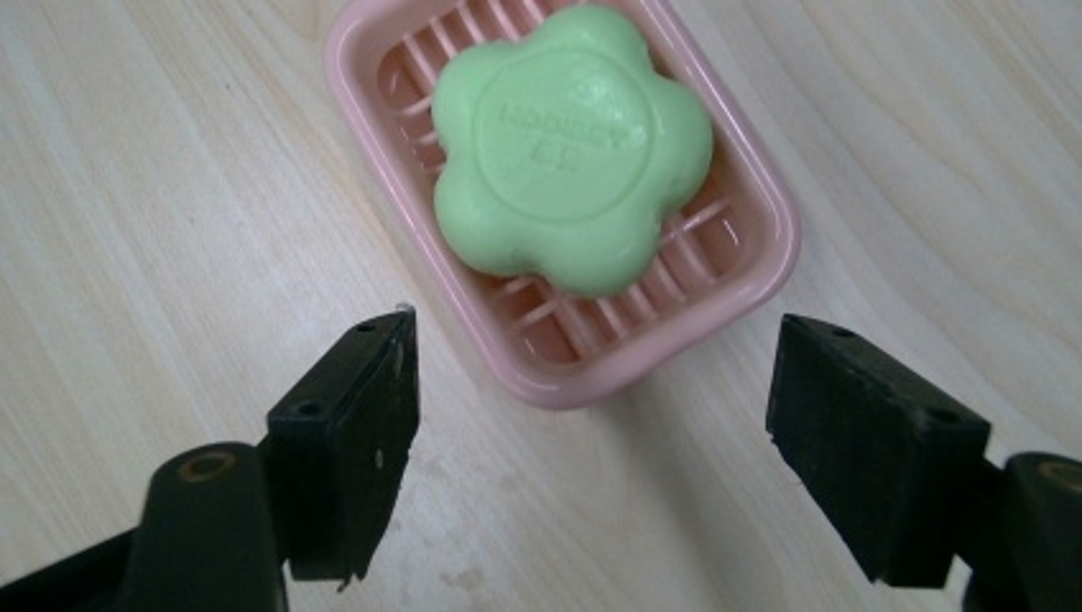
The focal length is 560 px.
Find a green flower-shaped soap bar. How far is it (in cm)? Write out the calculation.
Location: (575, 138)
Edge pixels: (445, 150), (710, 150)
Span in the image = 710 − 445 = 265 px
Actual span ≈ 5.8 cm
Distance = focal length × actual span ÷ span in the image = 560 × 5.8 ÷ 265 = 12.3 cm
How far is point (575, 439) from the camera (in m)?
0.165
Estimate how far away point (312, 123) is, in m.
0.177
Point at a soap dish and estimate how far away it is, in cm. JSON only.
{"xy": [570, 348], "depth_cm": 15.1}
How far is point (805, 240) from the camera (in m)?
0.164
